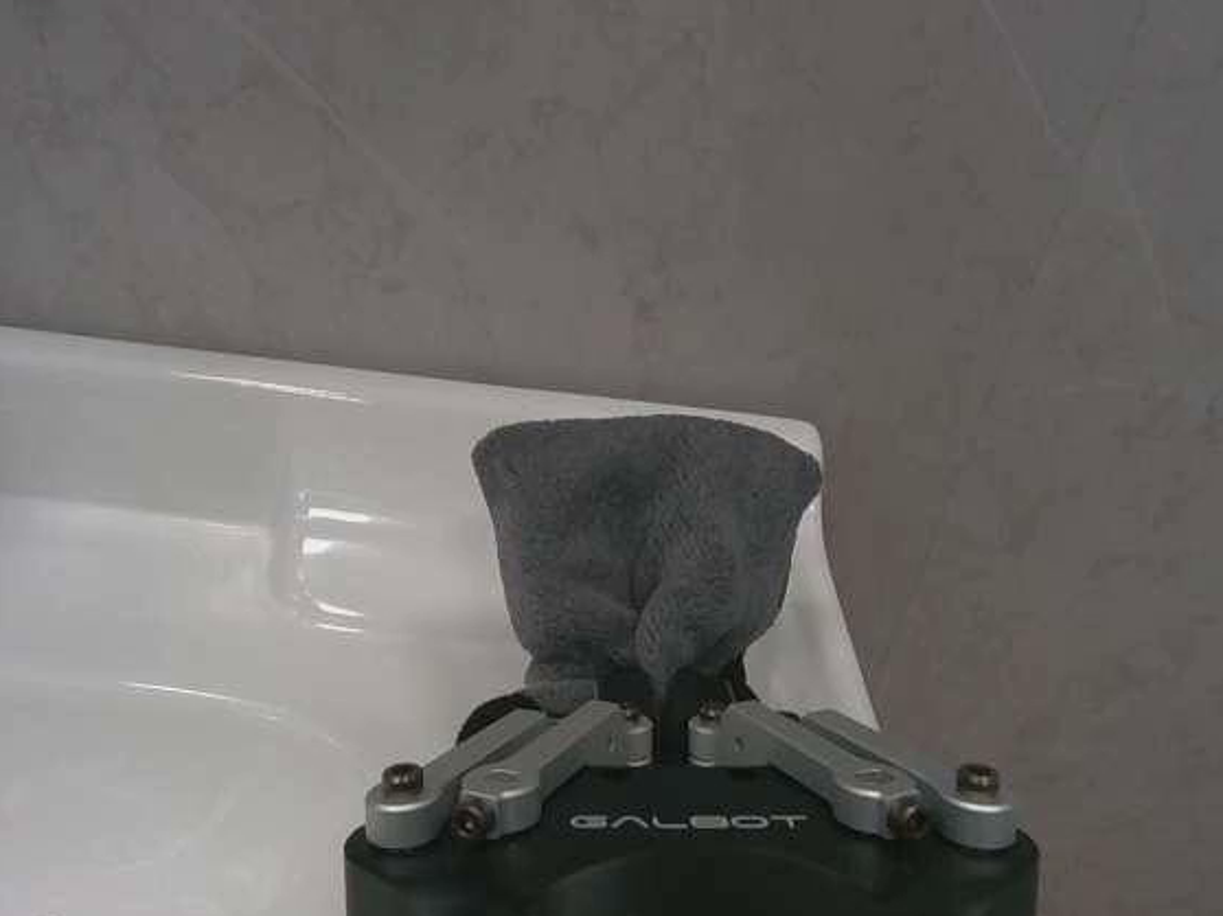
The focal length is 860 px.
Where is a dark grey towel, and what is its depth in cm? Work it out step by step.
Location: (643, 527)
Edges: (502, 572), (793, 531)
Apparent size = √((793 - 502)² + (572 - 531)²) = 294 px
Actual size ≈ 7.8 cm
Distance = focal length · actual size / apparent size = 860 · 7.8 / 294 = 22.8 cm
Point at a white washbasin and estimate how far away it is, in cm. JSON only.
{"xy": [215, 586], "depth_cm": 33.7}
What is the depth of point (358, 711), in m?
0.297
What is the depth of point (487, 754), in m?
0.149
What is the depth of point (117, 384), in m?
0.336
